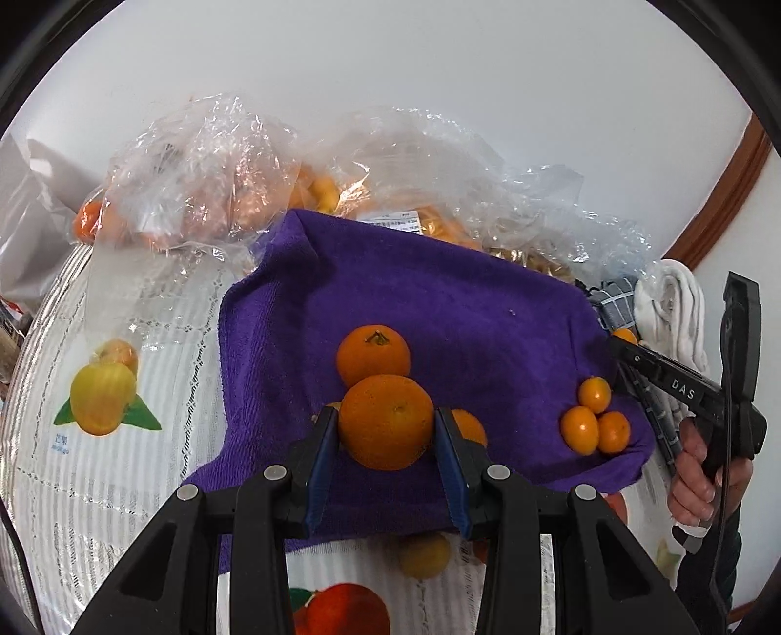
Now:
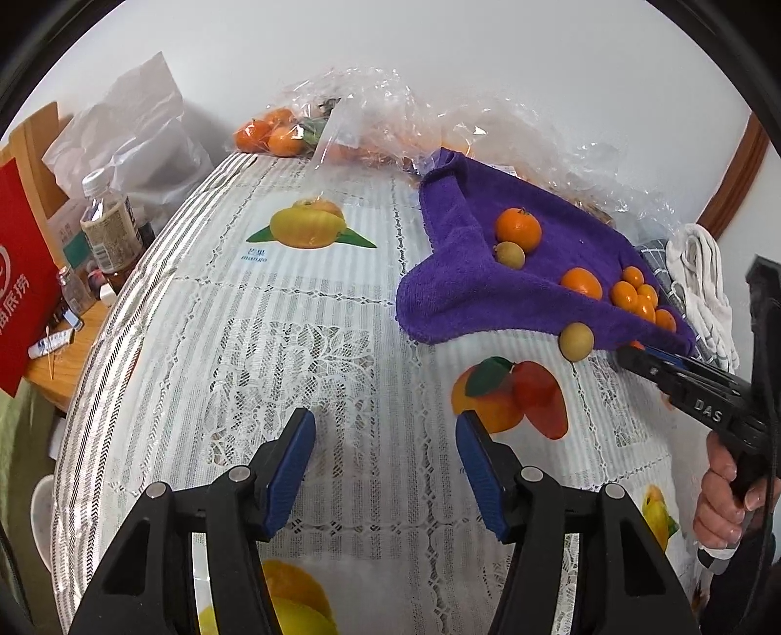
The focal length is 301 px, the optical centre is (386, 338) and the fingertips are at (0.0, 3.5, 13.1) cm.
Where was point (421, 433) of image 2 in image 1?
out of view
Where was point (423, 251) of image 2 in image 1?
[215, 430]
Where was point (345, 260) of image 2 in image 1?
[130, 452]
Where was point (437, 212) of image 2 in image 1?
[236, 361]
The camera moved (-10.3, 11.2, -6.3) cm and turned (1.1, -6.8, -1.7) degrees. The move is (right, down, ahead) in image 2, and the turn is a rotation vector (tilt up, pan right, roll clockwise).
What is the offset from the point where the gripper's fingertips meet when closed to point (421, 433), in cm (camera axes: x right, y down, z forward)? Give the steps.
Same point in image 1: out of view, so can't triangulate
Estimated depth ~ 13.2 cm
Right of the camera = (x - centre x) * depth / focal length = (421 - 386) * 13.2 / 301 = 1.5 cm
Down from the camera = (y - centre y) * depth / focal length = (433 - 338) * 13.2 / 301 = 4.2 cm
Offset = (right, down, depth) - fingertips = (1.5, 4.2, 13.2) - (0.0, 3.5, 13.1) = (1.5, 0.7, 0.1) cm
Between the fingers? yes
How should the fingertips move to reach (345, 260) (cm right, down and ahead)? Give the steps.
Same point in image 1: (130, 452)
Lens distortion: too large to triangulate
Estimated depth ~ 18.7 cm
Right of the camera ~ -2.6 cm
Down from the camera ~ -5.0 cm
Offset = (right, down, depth) - fingertips = (-2.6, -5.0, 18.7) - (0.0, 3.5, 13.1) = (-2.6, -8.5, 5.6) cm
Between the fingers? no
